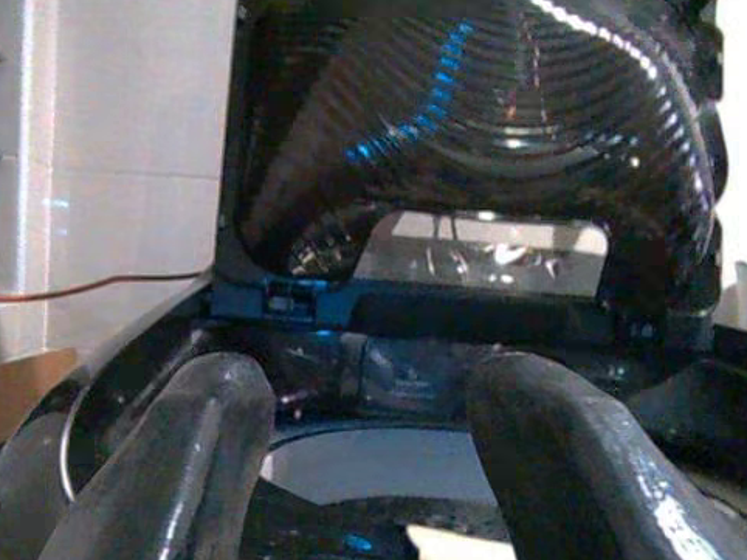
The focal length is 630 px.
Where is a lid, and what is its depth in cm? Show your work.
Location: (453, 81)
Edges: (231, 102), (721, 140)
Size in the image = sqrt((721 - 231)^2 + (140 - 102)^2) = 491 px
Actual size: about 48.6 cm
Depth = focal length * actual size / size in the image = 630 * 48.6 / 491 = 62.4 cm
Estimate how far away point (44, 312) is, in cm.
102.3
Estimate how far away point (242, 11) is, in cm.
64.3
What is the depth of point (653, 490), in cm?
6.2
